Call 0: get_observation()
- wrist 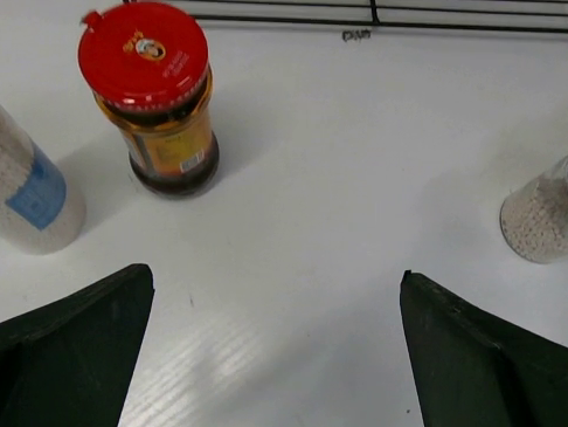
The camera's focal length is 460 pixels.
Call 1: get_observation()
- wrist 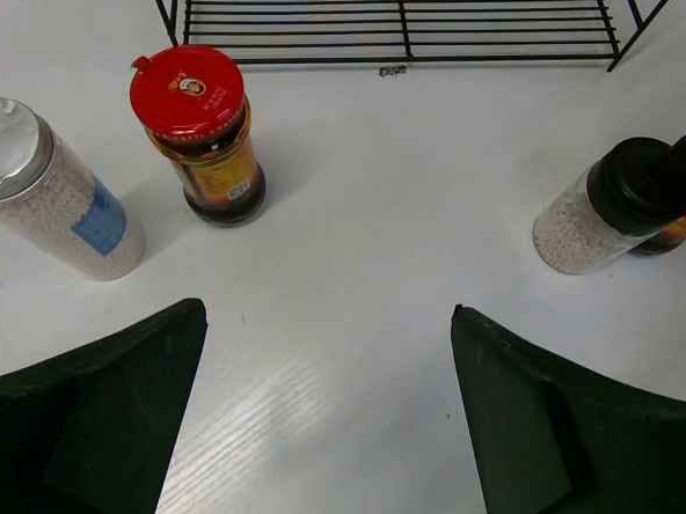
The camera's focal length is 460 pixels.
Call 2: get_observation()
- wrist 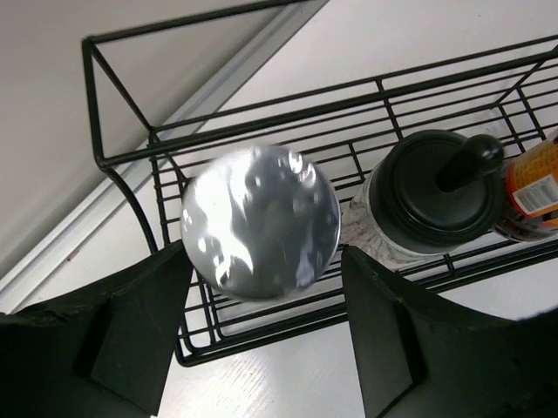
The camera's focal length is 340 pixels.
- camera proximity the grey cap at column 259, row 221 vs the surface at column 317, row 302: the grey cap at column 259, row 221
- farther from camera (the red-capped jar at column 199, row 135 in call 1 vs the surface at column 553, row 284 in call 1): the surface at column 553, row 284 in call 1
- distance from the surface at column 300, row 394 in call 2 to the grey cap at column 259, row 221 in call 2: 315 mm
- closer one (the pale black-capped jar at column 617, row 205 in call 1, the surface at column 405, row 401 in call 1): the pale black-capped jar at column 617, row 205 in call 1
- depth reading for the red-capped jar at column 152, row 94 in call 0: 231 mm
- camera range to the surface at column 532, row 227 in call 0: 333 mm
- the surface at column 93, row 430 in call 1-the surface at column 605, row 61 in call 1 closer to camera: the surface at column 93, row 430 in call 1
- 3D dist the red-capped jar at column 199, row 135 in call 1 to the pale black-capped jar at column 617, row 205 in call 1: 263 mm
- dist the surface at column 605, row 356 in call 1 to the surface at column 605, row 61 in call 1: 306 mm
